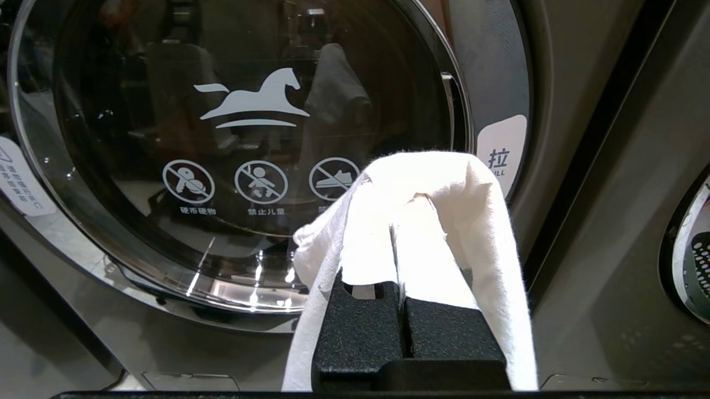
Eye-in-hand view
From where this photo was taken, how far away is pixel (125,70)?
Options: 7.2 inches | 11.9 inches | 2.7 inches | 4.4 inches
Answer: 11.9 inches
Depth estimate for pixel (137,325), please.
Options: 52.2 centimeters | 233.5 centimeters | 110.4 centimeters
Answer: 52.2 centimeters
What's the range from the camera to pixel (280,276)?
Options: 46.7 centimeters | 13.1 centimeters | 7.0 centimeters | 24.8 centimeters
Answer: 46.7 centimeters
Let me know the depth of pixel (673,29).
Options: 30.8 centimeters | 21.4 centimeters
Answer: 30.8 centimeters
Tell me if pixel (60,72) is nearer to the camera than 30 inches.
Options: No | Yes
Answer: Yes
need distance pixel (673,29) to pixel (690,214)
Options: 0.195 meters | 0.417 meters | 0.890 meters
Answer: 0.195 meters
